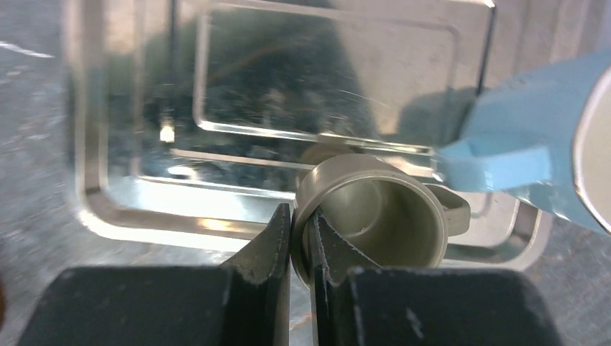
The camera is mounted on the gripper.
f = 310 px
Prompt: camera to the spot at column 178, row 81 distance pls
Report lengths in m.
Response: Maybe 0.217 metres.

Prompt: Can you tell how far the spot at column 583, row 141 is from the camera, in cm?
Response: 11.6 centimetres, roughly.

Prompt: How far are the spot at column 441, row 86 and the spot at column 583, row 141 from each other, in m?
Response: About 0.115 metres.

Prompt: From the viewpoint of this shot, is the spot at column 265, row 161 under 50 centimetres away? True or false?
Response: true

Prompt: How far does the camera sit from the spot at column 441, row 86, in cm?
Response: It's 21.9 centimetres away.

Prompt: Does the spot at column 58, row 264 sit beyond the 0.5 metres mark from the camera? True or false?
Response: false

